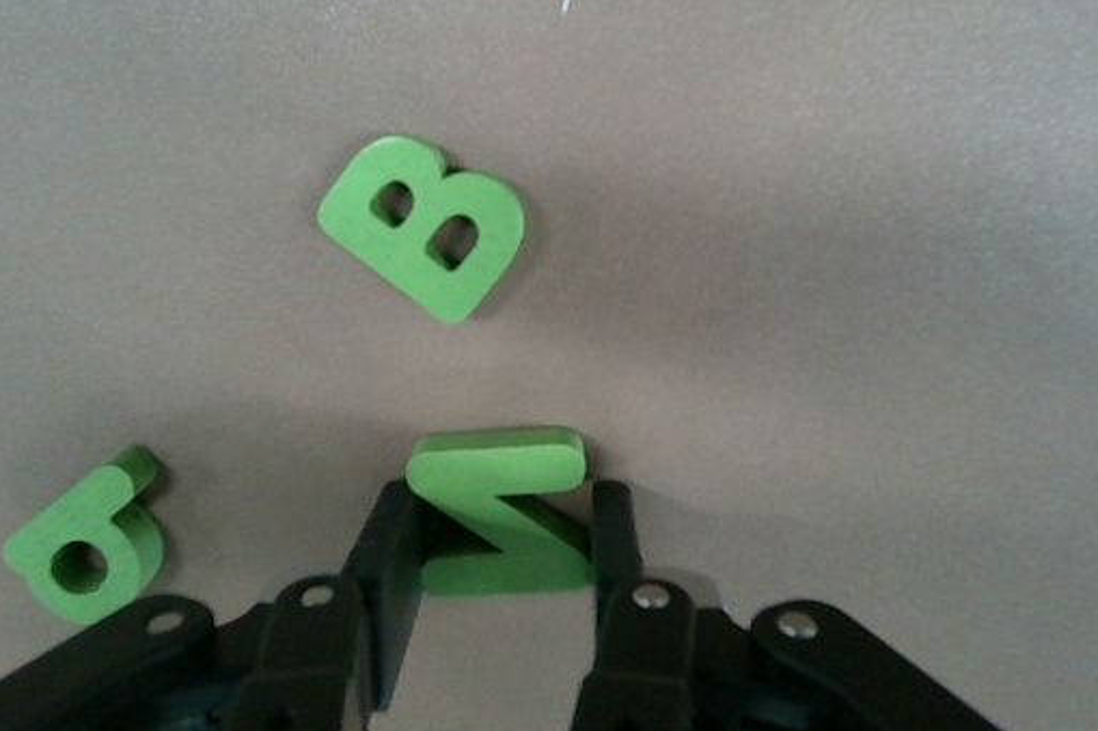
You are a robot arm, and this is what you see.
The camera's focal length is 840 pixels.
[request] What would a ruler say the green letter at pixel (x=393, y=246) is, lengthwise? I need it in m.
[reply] 0.031 m.
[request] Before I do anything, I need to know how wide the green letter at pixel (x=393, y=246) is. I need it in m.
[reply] Maybe 0.022 m.
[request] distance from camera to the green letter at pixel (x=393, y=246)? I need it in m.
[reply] It's 0.141 m away.
